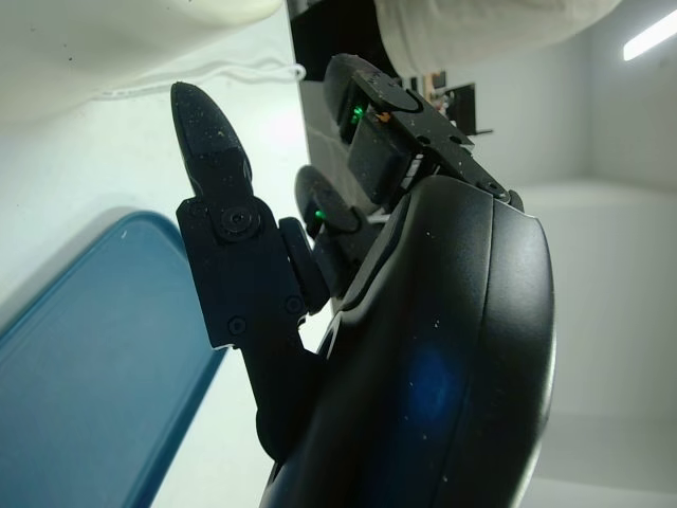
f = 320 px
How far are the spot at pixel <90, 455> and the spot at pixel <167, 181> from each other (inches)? 8.6 inches.
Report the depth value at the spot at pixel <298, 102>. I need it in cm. 53.4 centimeters.
